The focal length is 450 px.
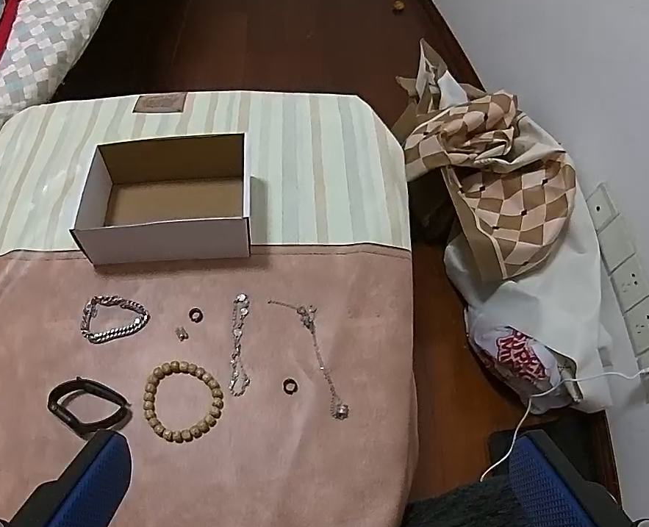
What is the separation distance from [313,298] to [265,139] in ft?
0.778

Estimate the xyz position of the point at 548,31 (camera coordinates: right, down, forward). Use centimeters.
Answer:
(55.9, -59.5, 93.4)

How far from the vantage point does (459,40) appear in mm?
1447

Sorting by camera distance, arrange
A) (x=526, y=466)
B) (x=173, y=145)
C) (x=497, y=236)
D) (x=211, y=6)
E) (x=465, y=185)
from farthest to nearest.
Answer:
(x=211, y=6) → (x=465, y=185) → (x=497, y=236) → (x=173, y=145) → (x=526, y=466)

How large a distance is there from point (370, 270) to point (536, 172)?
573 millimetres

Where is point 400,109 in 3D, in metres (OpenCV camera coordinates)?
(0.236, -0.483, 1.344)

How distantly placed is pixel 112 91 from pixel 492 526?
1498 millimetres

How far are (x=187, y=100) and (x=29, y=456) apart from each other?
506 millimetres

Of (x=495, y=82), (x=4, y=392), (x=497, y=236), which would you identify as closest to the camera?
(x=4, y=392)

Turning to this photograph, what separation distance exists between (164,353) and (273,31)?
1457mm

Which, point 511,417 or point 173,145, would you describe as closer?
point 173,145

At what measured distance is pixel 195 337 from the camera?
1.410 ft

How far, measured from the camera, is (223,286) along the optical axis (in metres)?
0.463

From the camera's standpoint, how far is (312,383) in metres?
0.419

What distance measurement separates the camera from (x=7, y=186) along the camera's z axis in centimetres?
50.7

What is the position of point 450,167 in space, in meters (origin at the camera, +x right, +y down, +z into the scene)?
(0.252, -0.197, 0.877)

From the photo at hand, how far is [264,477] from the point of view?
14.50 inches

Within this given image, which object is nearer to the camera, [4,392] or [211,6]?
[4,392]

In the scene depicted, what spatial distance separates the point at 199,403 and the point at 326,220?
246 millimetres

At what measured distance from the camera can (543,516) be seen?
0.273 ft

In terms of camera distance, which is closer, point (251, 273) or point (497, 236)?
point (251, 273)

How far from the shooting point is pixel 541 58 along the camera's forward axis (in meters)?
0.985

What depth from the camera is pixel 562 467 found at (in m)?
0.083
